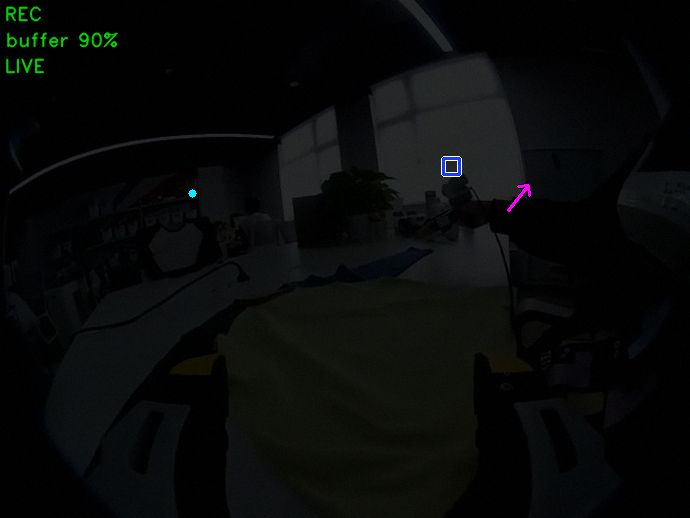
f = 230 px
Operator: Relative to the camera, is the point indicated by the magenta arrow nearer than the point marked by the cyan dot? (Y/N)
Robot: Y
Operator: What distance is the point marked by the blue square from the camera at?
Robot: It's 7.3 feet away.
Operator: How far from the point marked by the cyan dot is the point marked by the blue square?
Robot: That's roughly 16.1 feet.
